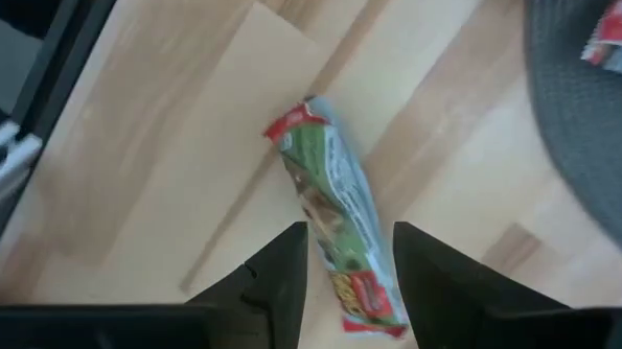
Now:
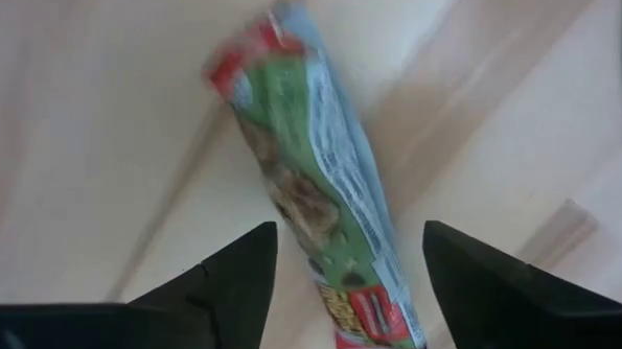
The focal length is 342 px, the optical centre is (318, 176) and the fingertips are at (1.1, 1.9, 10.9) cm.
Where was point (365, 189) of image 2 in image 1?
[361, 205]
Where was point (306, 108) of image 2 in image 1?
[324, 153]
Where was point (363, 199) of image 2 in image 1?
[359, 210]
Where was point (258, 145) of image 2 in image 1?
[295, 173]
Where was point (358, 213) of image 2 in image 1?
[355, 219]
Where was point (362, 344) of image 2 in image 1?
[361, 324]
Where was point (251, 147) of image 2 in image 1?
[290, 174]
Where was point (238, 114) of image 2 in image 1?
[283, 156]
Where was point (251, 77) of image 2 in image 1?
[292, 134]
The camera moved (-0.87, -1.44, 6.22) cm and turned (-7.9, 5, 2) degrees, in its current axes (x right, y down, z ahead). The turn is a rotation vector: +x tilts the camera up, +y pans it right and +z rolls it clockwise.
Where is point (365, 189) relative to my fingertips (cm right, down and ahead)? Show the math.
Same point in image 1: (361, 205)
Lens distortion: small
Without the rotation = (361, 205) rotated by (7.9, -5, -2) degrees = (331, 157)
Parallax in x = 331 − 365 = -34 px
Pixels from centre = 331 − 318 = 13 px
Depth = (focal length × move right − pixels from centre × move ahead) / parallax = (342 × (-0.87) − 13 × 6.22) / (-34) = (-297.54 − 80.86) / (-34) = -378.4 / (-34) = 11.1 cm
Right of the camera = (x − centre x) × depth / focal length = (365 − 318) × 11.1 / 342 = 1.5 cm
Down from the camera = (y − centre y) × depth / focal length = (189 − 176) × 11.1 / 342 = 0.4 cm
From the fingertips = (right, down, depth) − fingertips = (1.5, 0.4, 11.1) − (1.1, 1.9, 10.9) = (0.4, -1.5, 0.2) cm
Would closing now pinch that exact spot? maybe
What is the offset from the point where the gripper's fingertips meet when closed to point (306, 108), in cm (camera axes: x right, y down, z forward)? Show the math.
Same point in image 1: (324, 153)
Lens distortion: small
Without the rotation = (324, 153) rotated by (7.9, -5, -2) degrees = (292, 105)
Parallax in x = 292 − 306 = -14 px
Pixels from centre = 292 − 318 = -26 px
Depth = (focal length × move right − pixels from centre × move ahead) / parallax = (342 × (-0.87) − (-26) × 6.22) / (-14) = (-297.54 − (-161.72)) / (-14) = -135.82 / (-14) = 9.7 cm
Right of the camera = (x − centre x) × depth / focal length = (306 − 318) × 9.7 / 342 = -0.3 cm
Down from the camera = (y − centre y) × depth / focal length = (108 − 176) × 9.7 / 342 = -1.9 cm
From the fingertips = (right, down, depth) − fingertips = (-0.3, -1.9, 9.7) − (1.1, 1.9, 10.9) = (-1.4, -3.8, -1.2) cm
Would closing now pinch that exact spot? no
